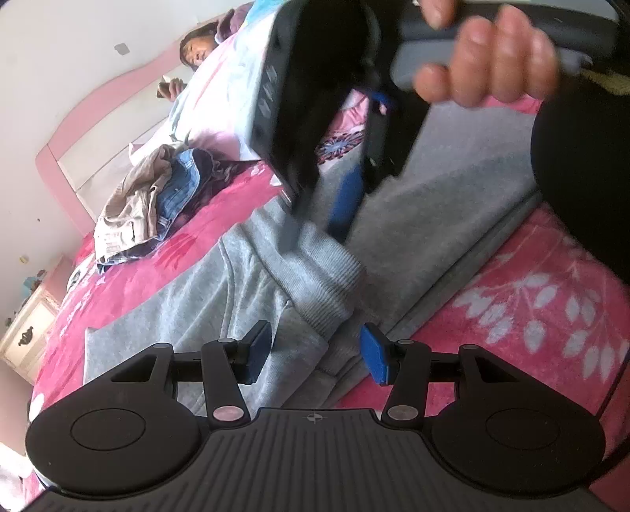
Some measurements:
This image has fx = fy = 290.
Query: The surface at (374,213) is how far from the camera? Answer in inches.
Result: That's 10.1 in.
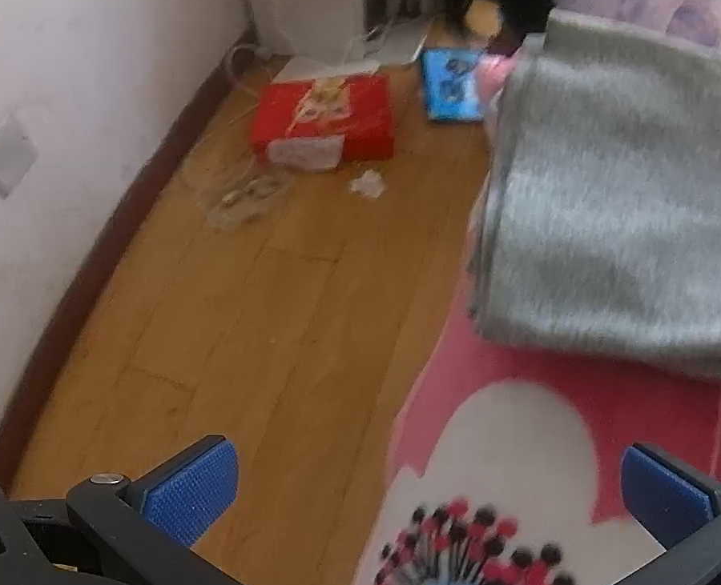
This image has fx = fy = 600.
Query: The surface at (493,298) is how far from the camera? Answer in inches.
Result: That's 10.3 in.
